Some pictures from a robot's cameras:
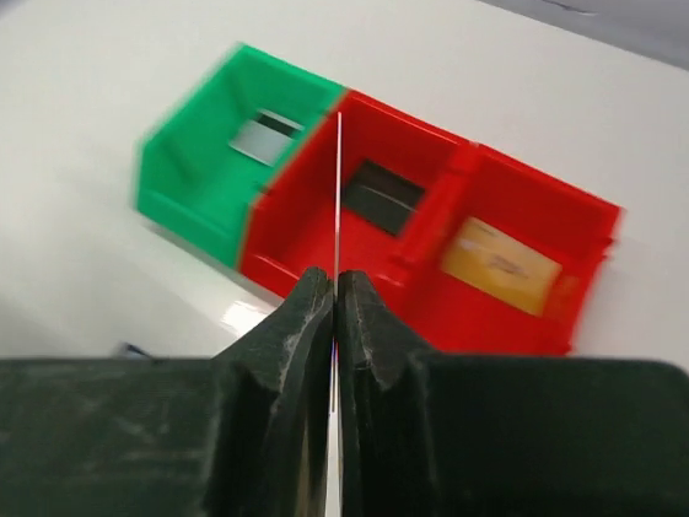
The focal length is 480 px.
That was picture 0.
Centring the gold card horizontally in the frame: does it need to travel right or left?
left
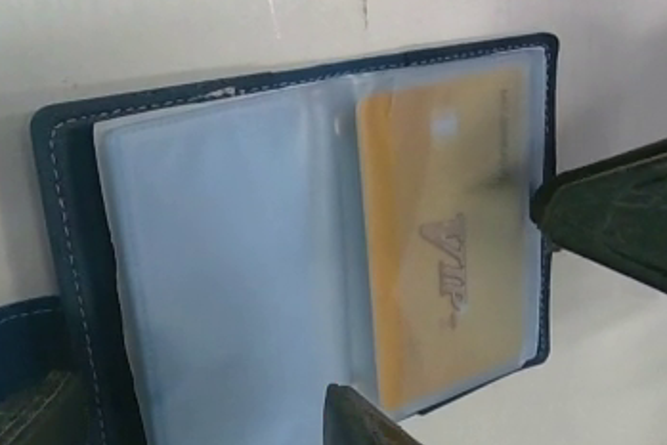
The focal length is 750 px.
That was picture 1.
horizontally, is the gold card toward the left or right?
right
